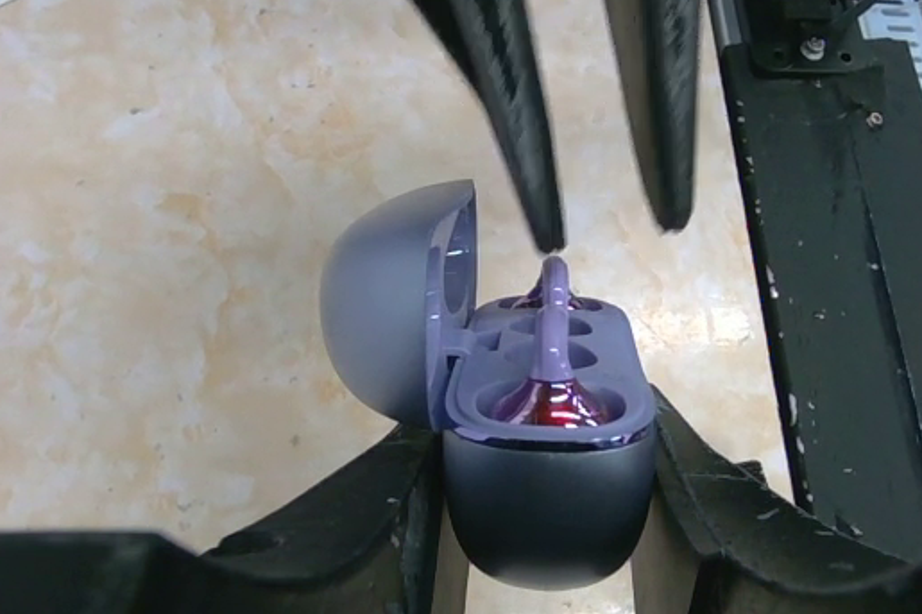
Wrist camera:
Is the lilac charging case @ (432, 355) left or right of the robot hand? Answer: left
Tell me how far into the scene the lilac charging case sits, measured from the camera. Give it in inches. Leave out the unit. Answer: 4
